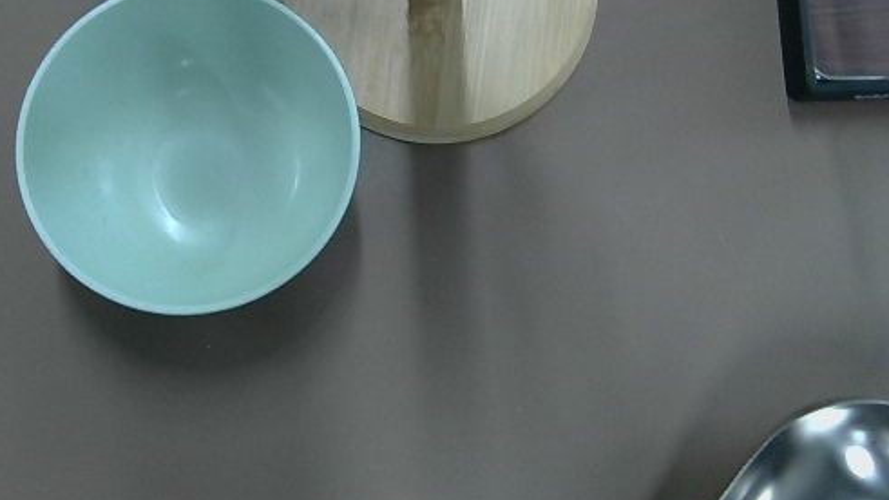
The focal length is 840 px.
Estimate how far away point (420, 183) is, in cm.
38.3
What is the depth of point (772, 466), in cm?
34.9
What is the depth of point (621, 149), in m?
0.39
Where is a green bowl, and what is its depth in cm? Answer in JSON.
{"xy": [191, 136], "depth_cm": 37.7}
